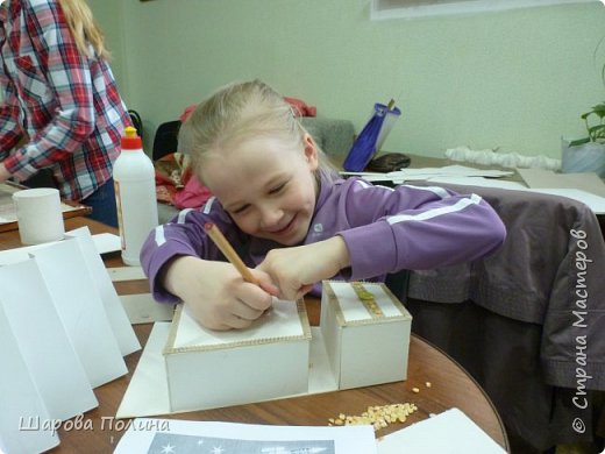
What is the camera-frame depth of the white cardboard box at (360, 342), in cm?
53.4
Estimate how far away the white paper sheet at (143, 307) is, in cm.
70.8
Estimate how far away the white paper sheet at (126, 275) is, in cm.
83.5
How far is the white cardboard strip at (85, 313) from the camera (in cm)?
52.5
